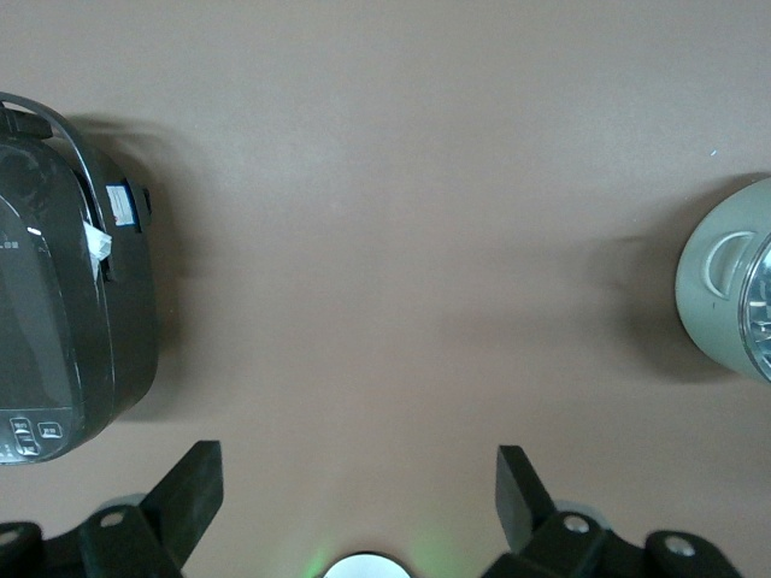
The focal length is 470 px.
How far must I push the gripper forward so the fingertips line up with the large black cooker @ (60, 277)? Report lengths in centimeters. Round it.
The axial distance from the jaws to the large black cooker @ (60, 277) is 29 centimeters.
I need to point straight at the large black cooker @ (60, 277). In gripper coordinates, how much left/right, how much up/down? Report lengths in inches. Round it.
The sideways and vertical offset from the gripper's axis to the large black cooker @ (60, 277) is 12 inches left and 2 inches up.
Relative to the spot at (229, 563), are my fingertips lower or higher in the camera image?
The fingertips are higher in the camera image.
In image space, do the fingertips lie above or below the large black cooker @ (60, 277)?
In the image, the fingertips are below the large black cooker @ (60, 277).
